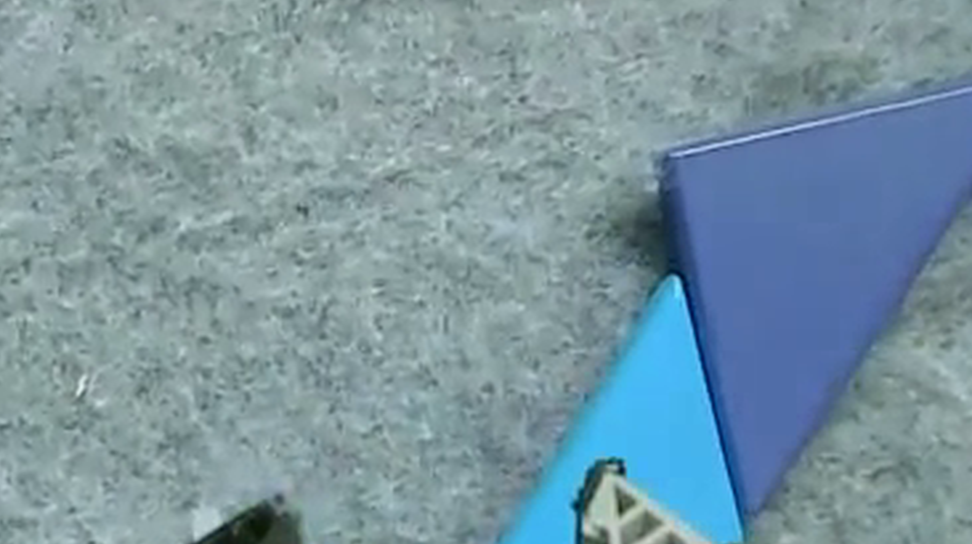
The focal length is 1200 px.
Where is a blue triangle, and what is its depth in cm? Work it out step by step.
Location: (806, 224)
Opposite edges: (674, 152), (901, 299)
Span in pixels = sqrt((901 - 674)^2 + (299 - 152)^2) = 270 px
Actual span: about 3.3 cm
Distance from the camera = focal length * actual span / span in pixels = 1200 * 3.3 / 270 = 14.7 cm
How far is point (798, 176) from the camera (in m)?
0.146
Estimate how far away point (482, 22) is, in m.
0.158
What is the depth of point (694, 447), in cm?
14.8
